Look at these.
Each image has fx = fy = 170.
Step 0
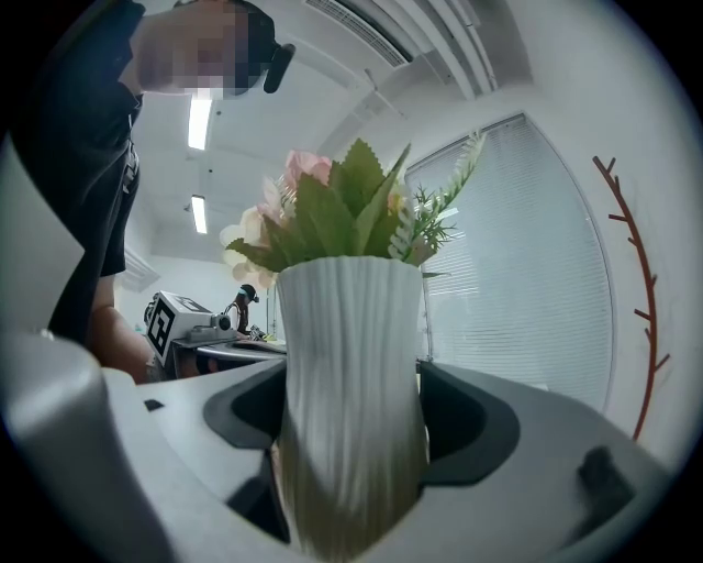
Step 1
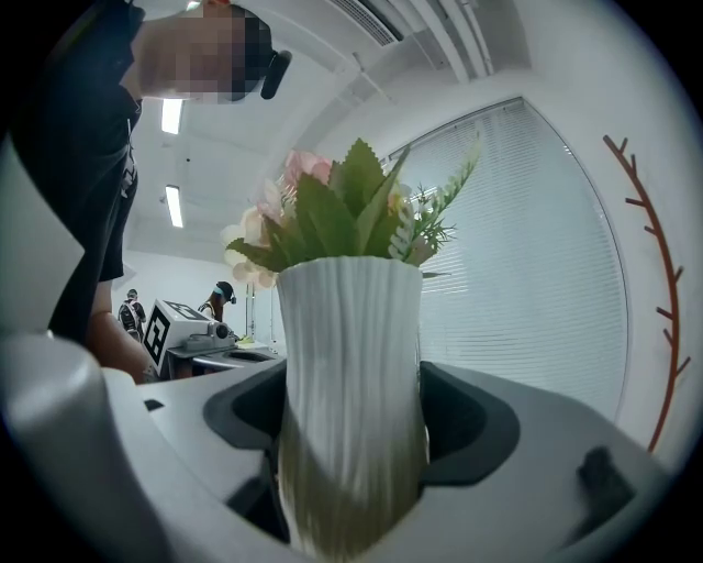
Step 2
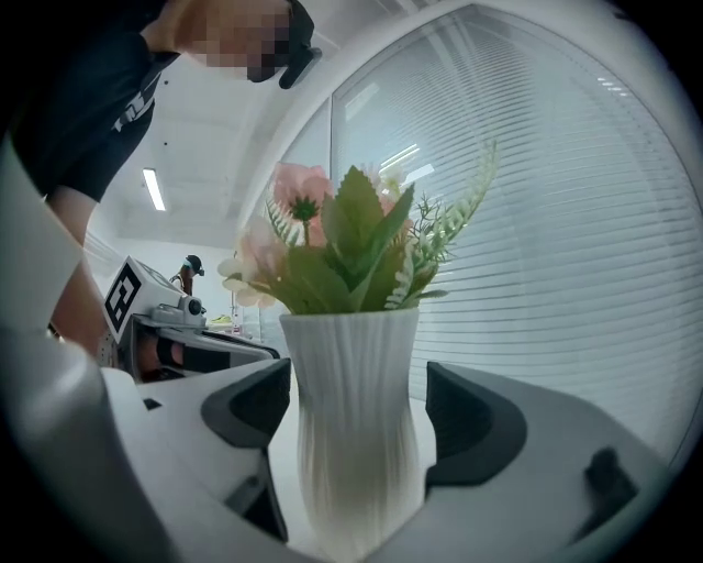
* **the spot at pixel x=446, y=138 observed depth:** 14.0 inches
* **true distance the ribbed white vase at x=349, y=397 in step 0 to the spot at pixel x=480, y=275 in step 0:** 42.9 inches
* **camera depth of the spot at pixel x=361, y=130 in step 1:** 55.1 inches
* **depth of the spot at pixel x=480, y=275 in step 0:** 33.0 inches
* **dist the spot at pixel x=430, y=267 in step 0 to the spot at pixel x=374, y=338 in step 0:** 44.9 inches
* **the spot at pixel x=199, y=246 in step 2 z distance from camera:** 119.5 inches
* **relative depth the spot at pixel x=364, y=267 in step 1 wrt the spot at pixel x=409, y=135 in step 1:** -37.2 inches
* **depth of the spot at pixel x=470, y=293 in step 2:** 13.0 inches
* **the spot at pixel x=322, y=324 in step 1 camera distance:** 2.4 inches
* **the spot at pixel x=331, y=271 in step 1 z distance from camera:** 2.4 inches
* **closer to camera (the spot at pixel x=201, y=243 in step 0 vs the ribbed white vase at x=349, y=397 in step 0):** The ribbed white vase at x=349, y=397 in step 0
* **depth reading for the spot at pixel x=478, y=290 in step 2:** 12.5 inches
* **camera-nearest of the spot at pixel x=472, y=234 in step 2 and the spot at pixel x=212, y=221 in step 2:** The spot at pixel x=472, y=234 in step 2
